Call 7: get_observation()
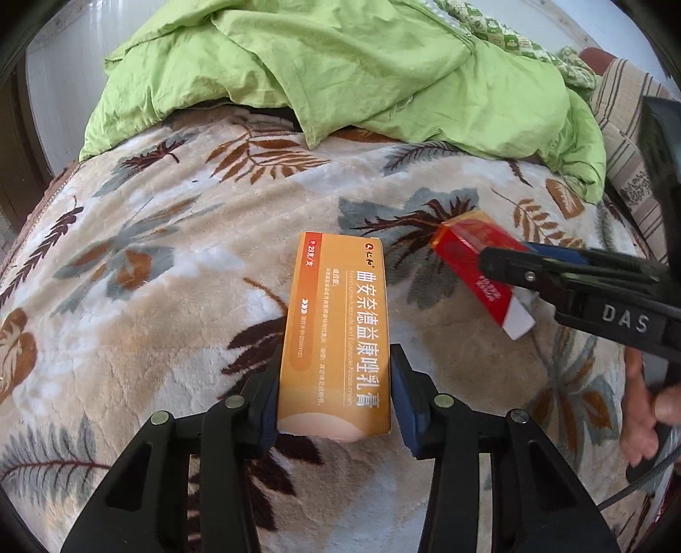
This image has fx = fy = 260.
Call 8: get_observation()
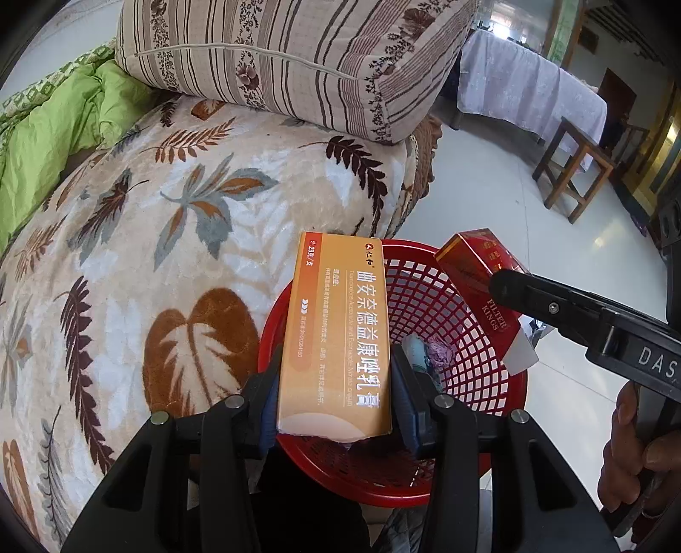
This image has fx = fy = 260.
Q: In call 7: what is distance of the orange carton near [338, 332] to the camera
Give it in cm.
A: 10.9 cm
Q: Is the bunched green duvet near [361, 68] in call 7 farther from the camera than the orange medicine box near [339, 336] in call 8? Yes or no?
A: yes
